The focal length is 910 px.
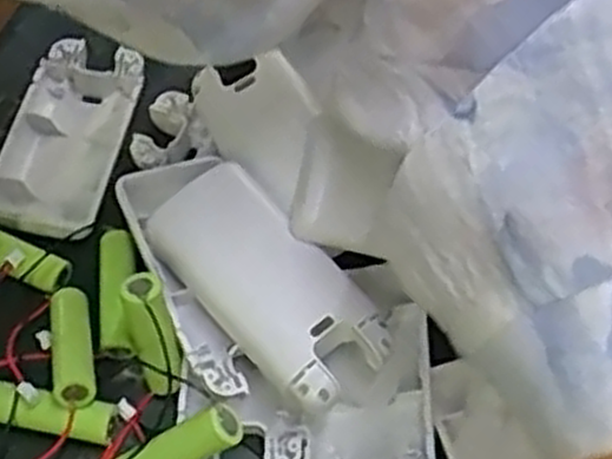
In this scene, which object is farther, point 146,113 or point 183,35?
point 146,113

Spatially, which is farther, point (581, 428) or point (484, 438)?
point (484, 438)

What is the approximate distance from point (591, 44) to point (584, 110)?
0.048 ft

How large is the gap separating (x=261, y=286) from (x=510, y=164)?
0.12 metres

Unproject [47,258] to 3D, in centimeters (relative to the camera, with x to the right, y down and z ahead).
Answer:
(-9.8, 1.1, 34.5)

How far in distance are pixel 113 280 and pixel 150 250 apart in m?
0.03

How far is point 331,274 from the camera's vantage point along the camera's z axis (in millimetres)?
318

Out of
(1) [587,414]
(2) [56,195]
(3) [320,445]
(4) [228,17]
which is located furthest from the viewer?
(2) [56,195]

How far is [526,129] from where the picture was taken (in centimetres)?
20.9

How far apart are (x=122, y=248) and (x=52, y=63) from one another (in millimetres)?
99

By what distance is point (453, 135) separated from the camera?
21.6 cm

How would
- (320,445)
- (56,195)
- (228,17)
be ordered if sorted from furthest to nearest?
(56,195) → (320,445) → (228,17)

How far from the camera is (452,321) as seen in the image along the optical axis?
233 mm

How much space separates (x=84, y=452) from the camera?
0.32 metres

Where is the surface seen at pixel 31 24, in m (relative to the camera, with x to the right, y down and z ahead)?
(-0.126, -0.094, 0.420)

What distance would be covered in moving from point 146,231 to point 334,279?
0.232ft

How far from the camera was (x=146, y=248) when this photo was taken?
1.074 ft

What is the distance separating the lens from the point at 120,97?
15.62 inches

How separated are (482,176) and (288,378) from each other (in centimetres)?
11.8

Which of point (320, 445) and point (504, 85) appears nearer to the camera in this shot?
point (504, 85)

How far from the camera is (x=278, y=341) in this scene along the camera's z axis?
304mm

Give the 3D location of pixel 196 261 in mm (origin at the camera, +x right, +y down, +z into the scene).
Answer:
(-39, 11, 320)

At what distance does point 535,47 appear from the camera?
0.21m
